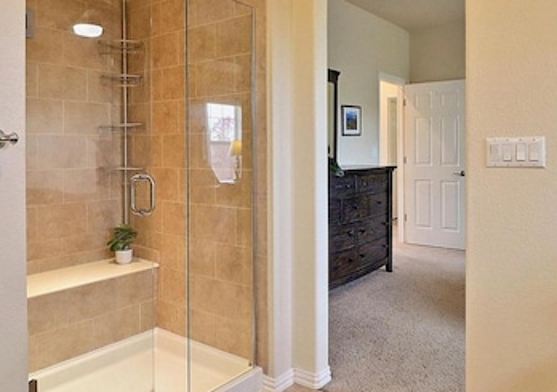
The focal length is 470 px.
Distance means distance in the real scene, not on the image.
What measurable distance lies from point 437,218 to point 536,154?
14.2 feet

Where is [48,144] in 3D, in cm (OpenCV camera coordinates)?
(-137, -31, 276)

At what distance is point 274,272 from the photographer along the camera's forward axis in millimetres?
2511

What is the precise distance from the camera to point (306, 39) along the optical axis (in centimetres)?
247

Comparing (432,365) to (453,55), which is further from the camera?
(453,55)

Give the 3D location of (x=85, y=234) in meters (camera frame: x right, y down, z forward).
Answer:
(-1.22, 0.24, 2.96)

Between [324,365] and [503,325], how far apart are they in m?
1.02

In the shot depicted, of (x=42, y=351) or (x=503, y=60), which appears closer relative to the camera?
(x=503, y=60)

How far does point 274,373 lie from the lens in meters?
2.53

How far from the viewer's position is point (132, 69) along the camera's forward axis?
303 centimetres

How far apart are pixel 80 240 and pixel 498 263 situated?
93.1 inches

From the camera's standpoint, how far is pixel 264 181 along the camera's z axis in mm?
2506

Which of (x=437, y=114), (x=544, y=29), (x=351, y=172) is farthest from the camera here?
(x=437, y=114)

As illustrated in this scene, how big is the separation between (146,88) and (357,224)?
2335mm

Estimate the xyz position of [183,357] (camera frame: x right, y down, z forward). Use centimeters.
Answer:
(-57, 96, 283)

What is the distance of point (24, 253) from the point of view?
1490mm

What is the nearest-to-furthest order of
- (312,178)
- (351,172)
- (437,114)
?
(312,178) < (351,172) < (437,114)

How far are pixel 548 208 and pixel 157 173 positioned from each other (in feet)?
6.97

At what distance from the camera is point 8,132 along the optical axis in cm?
142

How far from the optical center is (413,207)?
20.3ft

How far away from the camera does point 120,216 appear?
10.1 ft

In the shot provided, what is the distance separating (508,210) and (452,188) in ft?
13.6

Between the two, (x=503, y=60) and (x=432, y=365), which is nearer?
(x=503, y=60)
